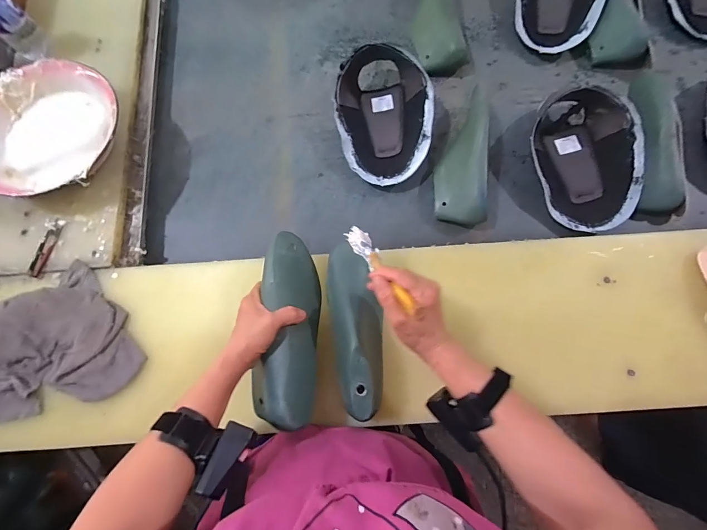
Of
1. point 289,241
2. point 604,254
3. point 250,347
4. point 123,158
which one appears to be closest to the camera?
point 250,347

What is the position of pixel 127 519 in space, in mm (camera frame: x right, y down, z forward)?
(-194, 219, 291)

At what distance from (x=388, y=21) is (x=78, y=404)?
0.900 meters

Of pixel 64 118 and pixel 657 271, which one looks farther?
pixel 64 118

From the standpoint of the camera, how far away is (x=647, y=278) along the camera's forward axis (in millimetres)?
526

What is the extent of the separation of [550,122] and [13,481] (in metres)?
1.180

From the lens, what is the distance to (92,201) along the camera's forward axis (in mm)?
578

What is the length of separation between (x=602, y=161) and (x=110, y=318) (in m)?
0.850

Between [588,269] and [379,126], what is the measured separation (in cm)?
43.4

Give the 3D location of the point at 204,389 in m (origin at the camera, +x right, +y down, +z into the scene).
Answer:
(-0.168, 0.140, 0.379)

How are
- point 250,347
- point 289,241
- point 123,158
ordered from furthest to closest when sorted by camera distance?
1. point 123,158
2. point 289,241
3. point 250,347

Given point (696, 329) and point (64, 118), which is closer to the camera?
point (696, 329)

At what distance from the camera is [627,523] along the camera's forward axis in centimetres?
28.2

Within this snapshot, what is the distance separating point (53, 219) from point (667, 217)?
3.430ft

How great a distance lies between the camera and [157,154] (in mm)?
673

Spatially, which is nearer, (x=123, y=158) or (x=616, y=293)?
(x=616, y=293)

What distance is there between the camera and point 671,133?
0.533m

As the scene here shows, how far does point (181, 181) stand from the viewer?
0.660m

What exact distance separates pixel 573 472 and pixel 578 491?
0.047 ft

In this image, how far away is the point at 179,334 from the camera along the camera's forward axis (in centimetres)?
54.2

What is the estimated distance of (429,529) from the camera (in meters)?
0.214

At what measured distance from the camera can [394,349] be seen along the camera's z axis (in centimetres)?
51.3

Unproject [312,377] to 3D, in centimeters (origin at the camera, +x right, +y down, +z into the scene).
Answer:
(-5.5, 15.0, 45.1)
